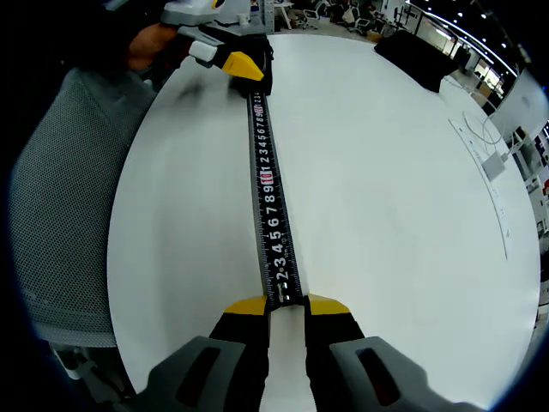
Prompt: What is the depth value of the spot at pixel (237, 168)? Tell me briefly.
Response: The depth is 16.5 cm.

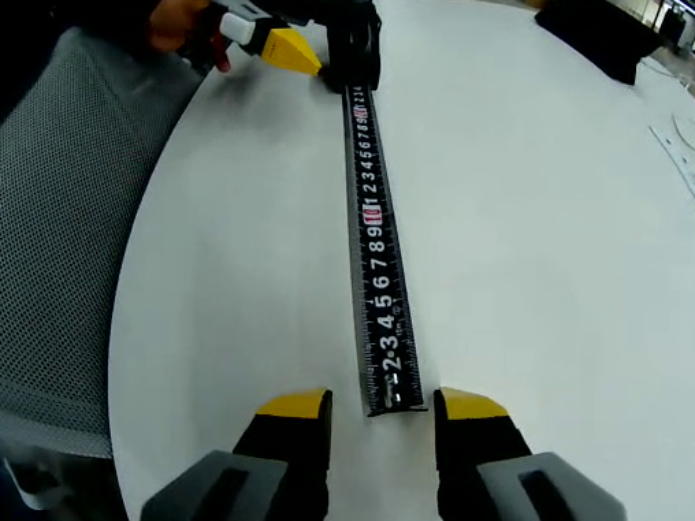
Prompt: What is the depth value of the spot at pixel (479, 287)? Tell me briefly.
Response: The depth is 14.2 cm.

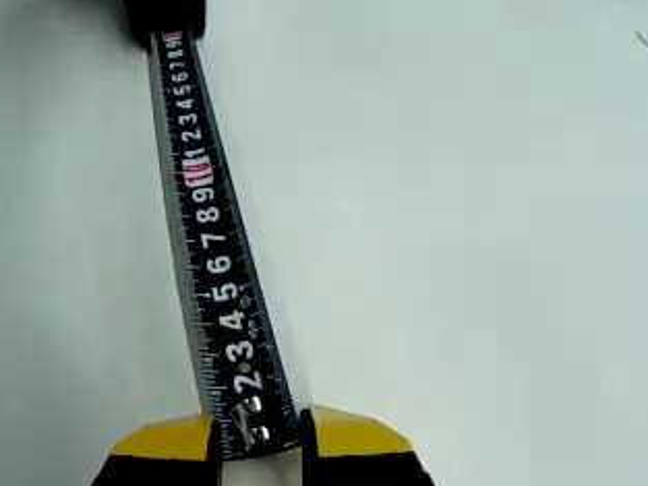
Prompt: What is the depth value of the spot at pixel (232, 21)? Tell me briefly.
Response: The depth is 22.4 cm.

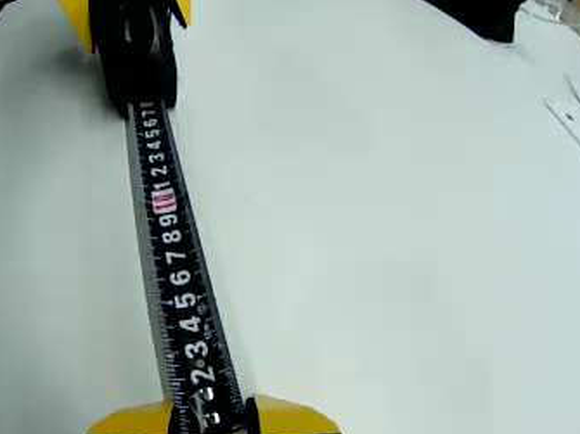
Prompt: What is the depth value of the spot at pixel (241, 64)? Tell me briefly.
Response: The depth is 25.0 cm.

